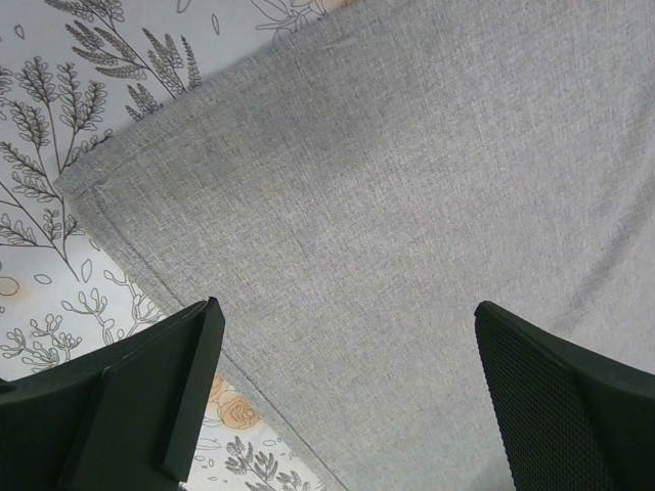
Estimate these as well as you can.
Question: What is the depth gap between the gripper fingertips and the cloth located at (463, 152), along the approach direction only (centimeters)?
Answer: 11.4 cm

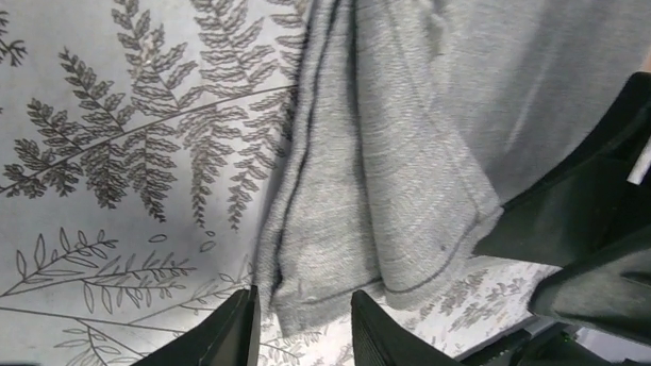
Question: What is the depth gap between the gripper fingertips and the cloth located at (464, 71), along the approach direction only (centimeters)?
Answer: 8.5 cm

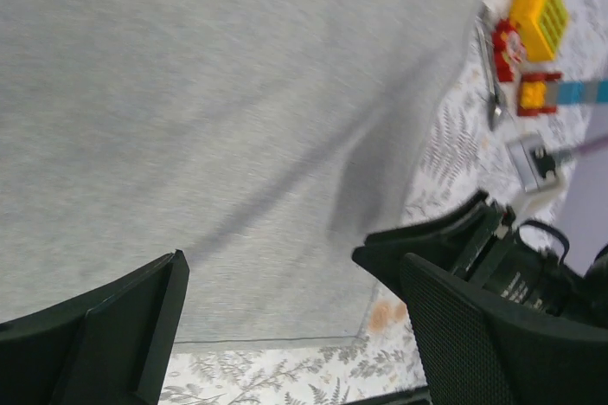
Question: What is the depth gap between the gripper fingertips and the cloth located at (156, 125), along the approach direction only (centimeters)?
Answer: 12.0 cm

